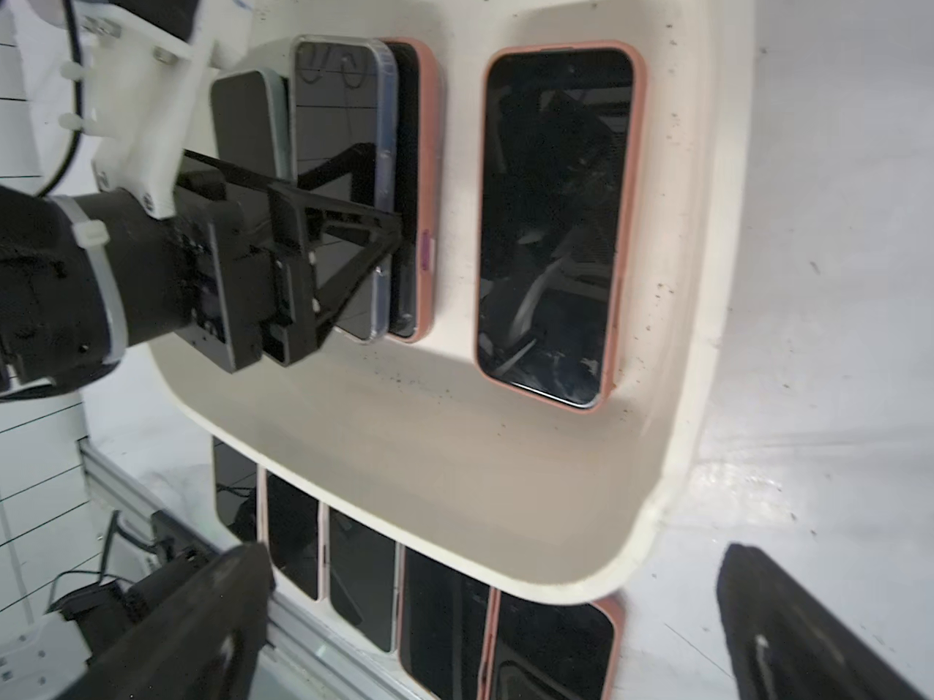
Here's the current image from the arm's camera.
**Question:** The distance from the gripper fingertips to the slim salmon-pink-cased smartphone at (418, 72) is what?
[A] 35.9 cm
[B] 61.2 cm
[C] 21.1 cm
**Answer:** C

**Question:** Approach-axis distance from fingertips to the top pink-cased phone at (593, 44), please.
[A] 7.1 cm
[B] 10.4 cm
[C] 15.3 cm
[D] 22.4 cm
**Answer:** C

**Question:** which direction should the robot hand go, and how much, to face the top pink-cased phone at (593, 44) straight on
[A] 3.7 cm to the left / 8.3 cm up
[B] 3.7 cm to the right / 8.3 cm down
[C] 3.7 cm to the left / 8.3 cm down
[D] 3.7 cm to the right / 8.3 cm up
**Answer:** D

